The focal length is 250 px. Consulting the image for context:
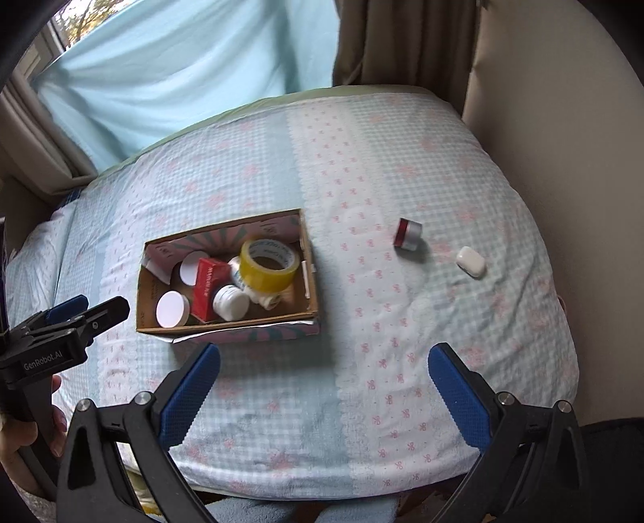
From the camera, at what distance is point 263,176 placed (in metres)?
0.513

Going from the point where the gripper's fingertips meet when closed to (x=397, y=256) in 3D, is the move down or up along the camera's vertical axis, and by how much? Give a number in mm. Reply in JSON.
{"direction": "up", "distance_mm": 69}

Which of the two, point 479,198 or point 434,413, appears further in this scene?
point 479,198

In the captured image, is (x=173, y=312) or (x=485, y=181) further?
(x=485, y=181)

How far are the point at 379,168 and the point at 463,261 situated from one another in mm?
262

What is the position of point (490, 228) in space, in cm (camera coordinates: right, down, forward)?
(34.3, -9.4, 41.1)

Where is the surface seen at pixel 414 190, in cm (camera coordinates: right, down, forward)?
(18.9, -17.1, 46.1)

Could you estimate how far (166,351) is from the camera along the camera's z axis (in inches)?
15.65

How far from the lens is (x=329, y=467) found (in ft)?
0.983

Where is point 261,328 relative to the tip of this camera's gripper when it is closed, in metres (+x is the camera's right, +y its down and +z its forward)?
(-0.084, 0.037, 0.191)

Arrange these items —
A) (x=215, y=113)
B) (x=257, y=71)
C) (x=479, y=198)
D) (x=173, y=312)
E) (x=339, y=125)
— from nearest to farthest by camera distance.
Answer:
(x=173, y=312) → (x=479, y=198) → (x=339, y=125) → (x=257, y=71) → (x=215, y=113)

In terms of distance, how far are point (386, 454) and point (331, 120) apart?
0.740m

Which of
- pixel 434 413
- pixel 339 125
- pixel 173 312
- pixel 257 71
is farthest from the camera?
pixel 257 71

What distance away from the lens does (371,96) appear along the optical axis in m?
0.580

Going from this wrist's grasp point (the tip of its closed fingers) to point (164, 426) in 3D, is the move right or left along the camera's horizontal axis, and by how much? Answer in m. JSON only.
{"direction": "left", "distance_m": 0.054}

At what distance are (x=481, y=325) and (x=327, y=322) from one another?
0.267 meters

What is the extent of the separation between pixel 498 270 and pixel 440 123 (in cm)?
43.9

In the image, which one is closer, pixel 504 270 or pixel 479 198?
pixel 504 270

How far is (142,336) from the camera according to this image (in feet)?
1.353

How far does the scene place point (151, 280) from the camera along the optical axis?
0.381 metres

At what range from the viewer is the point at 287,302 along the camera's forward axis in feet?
1.339

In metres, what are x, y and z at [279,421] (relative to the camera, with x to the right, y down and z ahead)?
(-0.069, 0.233, 0.338)

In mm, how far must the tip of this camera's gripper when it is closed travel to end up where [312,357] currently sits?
265

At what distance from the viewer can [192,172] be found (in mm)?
553

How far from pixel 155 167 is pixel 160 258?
0.410m

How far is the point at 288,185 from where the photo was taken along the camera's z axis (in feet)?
1.627

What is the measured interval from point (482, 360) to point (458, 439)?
5.52 inches
